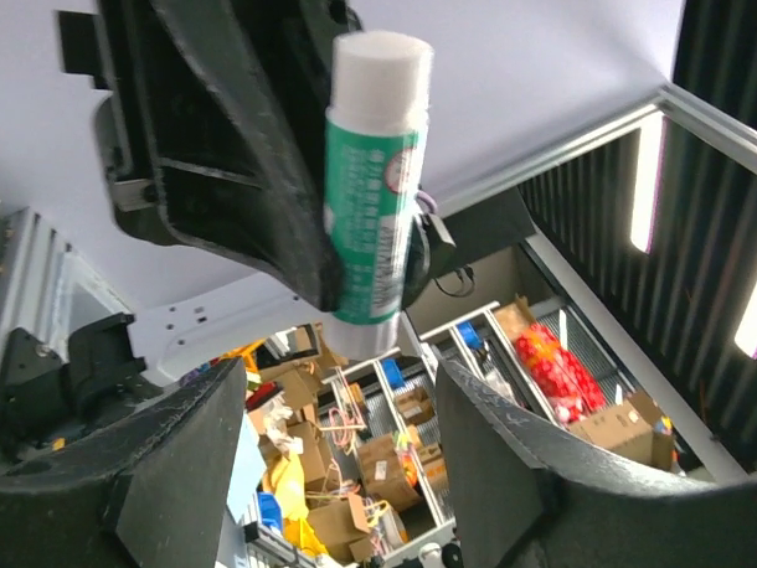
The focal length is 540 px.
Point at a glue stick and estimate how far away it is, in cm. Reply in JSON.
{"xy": [380, 67], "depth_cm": 9.4}
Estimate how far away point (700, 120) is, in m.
0.783
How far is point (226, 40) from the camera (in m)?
0.132
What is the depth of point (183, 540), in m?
0.093
